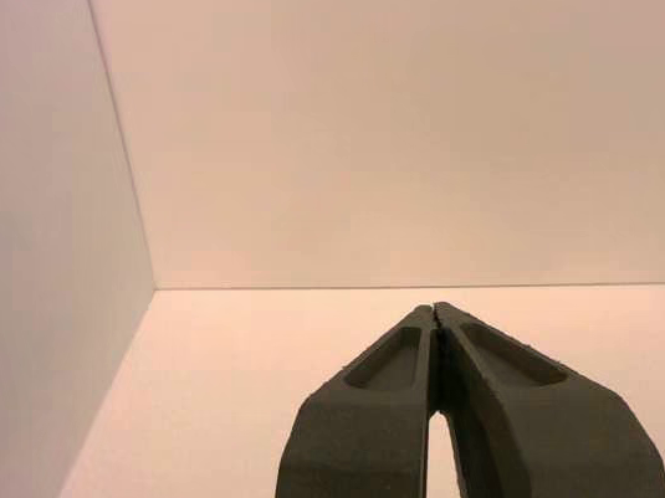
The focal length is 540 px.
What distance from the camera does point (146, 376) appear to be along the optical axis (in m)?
0.632

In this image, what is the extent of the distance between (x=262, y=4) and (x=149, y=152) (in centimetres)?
21.9

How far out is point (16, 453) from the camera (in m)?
0.475

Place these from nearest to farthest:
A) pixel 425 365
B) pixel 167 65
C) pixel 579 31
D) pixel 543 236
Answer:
pixel 425 365, pixel 579 31, pixel 167 65, pixel 543 236

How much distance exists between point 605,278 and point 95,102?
0.663 metres

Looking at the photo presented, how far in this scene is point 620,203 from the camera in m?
0.639

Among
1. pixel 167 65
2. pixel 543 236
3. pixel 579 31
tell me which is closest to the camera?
pixel 579 31

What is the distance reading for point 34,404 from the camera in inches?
19.64

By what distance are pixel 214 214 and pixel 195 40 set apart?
0.208 m

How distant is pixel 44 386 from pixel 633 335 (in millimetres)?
642

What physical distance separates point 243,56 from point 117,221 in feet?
0.776

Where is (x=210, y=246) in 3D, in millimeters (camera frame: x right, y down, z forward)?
(-153, -4, 715)

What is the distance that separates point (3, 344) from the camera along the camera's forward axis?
1.516 ft

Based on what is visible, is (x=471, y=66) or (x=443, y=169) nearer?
(x=471, y=66)

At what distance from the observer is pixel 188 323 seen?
2.282ft

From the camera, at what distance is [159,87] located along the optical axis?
24.00 inches

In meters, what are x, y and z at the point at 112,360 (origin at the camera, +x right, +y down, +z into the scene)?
(-0.240, 0.123, 0.631)

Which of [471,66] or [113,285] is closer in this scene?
[471,66]

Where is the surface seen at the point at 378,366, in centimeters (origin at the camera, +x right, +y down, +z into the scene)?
(0.9, 2.1, 9.8)

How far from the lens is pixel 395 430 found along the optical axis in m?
0.076

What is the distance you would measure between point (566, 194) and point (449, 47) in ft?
0.774

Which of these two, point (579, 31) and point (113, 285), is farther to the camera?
point (113, 285)

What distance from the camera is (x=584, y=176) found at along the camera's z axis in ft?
2.047
